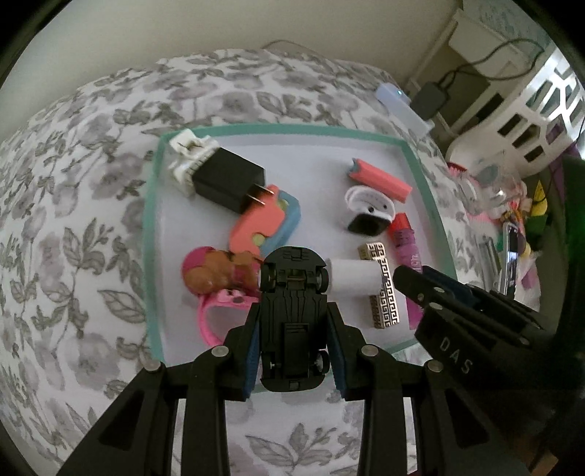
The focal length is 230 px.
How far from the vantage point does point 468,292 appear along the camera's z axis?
0.12 metres

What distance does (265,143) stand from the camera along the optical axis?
225 millimetres

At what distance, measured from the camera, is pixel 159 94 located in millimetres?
227

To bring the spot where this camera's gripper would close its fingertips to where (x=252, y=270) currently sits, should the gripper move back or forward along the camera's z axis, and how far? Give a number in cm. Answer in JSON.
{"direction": "forward", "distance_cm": 2.1}

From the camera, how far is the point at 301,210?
21.3 centimetres

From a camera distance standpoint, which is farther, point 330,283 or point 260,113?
point 260,113

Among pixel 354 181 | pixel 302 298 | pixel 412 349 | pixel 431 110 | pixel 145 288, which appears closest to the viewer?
pixel 302 298

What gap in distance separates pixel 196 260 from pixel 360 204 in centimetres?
17.3

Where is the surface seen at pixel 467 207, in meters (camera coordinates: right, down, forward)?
(0.297, -0.075, 0.289)

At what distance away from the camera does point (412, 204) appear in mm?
250

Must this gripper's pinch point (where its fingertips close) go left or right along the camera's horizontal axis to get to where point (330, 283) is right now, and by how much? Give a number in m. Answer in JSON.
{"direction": "right", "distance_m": 0.027}

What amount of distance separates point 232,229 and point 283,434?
0.19 m

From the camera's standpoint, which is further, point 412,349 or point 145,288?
point 412,349

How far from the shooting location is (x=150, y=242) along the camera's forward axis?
6.18 inches

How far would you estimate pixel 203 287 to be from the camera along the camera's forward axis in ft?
0.46

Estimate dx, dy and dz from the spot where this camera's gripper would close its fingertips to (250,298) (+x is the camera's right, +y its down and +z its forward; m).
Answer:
(-0.028, -0.003, 0.018)

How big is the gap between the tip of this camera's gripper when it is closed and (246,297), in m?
0.04

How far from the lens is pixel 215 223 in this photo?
0.19 meters

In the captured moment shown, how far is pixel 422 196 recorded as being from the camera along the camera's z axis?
0.787 ft

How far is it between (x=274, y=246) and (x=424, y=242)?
0.603 feet

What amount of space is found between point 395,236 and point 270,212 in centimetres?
12.9

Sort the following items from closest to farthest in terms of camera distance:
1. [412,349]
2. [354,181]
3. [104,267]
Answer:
1. [104,267]
2. [412,349]
3. [354,181]

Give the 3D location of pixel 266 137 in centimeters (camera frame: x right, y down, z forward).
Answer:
(-2.7, -12.2, 21.8)

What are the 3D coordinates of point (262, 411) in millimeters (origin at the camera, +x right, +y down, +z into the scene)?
(-25, 137, 157)

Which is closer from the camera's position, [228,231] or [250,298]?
[250,298]

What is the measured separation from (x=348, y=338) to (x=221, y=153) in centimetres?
17.5

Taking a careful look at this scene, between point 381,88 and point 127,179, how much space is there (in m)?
0.41
